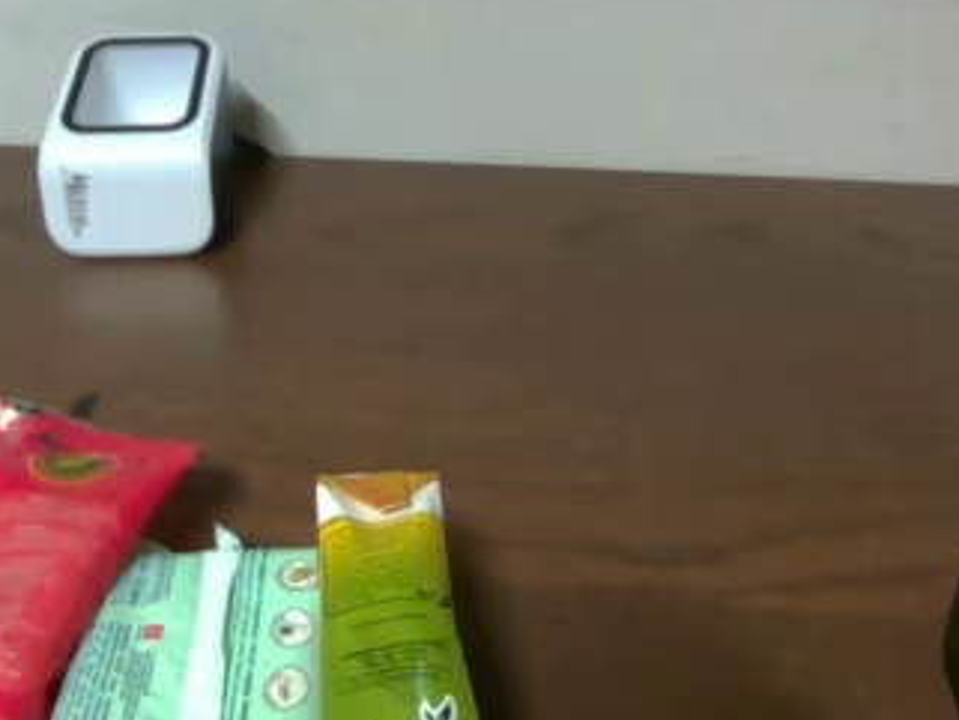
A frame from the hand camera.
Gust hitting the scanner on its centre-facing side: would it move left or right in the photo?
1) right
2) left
2)
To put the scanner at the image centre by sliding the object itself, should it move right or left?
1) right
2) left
1)
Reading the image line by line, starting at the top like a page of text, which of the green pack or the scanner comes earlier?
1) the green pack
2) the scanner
2)
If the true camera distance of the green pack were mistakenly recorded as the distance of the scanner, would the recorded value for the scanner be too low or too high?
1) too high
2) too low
2)
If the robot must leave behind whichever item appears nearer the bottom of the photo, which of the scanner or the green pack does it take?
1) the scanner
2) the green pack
1)
